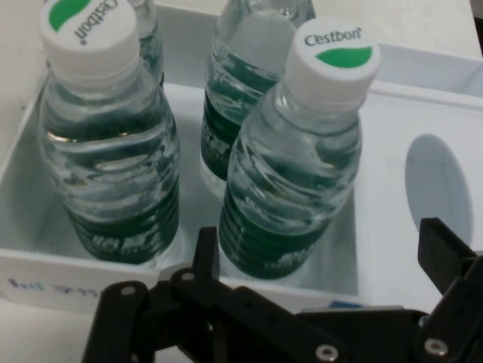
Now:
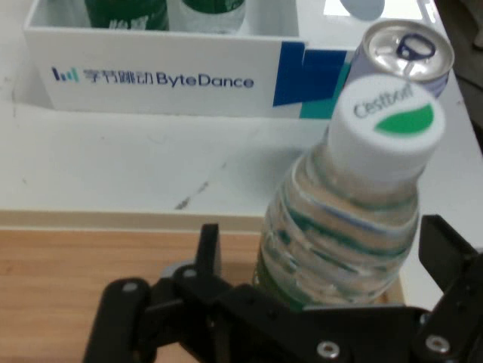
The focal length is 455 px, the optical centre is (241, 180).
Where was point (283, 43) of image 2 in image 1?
[334, 301]
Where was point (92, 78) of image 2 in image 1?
[63, 291]
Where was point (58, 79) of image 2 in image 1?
[17, 286]
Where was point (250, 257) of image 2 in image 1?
out of view
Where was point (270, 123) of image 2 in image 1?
hidden
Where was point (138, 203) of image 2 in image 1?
out of view
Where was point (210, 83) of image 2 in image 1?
hidden
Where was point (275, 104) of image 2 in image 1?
hidden
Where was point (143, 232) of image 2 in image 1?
out of view
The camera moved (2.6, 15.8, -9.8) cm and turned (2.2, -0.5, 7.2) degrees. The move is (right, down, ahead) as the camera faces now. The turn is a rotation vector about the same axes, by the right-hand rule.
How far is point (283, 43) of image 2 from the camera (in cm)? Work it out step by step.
Match in image 1: (334, 301)
Lens distortion: small
Corrected for the turn = (334, 301) rotated by (-2.2, 0.5, -7.2) degrees = (355, 307)
Shift in y = 307 - 43 = 264 px
Pixels from centre = 307 - 180 = 127 px
Depth = (focal length × move down - pixels from centre × move ahead) / shift = (455 × 15.8 - 127 × (-9.8)) / 264 = (7189 - (-1244.6)) / 264 = 8433.6 / 264 = 31.9 cm
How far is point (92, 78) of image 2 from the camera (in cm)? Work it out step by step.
Match in image 1: (63, 291)
Lens distortion: small
Corrected for the turn = (63, 291) rotated by (-2.2, 0.5, -7.2) degrees = (82, 331)
Shift in y = 331 - 78 = 253 px
Pixels from centre = 331 - 180 = 151 px
Depth = (focal length × move down - pixels from centre × move ahead) / shift = (455 × 15.8 - 151 × (-9.8)) / 253 = (7189 - (-1479.8)) / 253 = 8668.8 / 253 = 34.3 cm
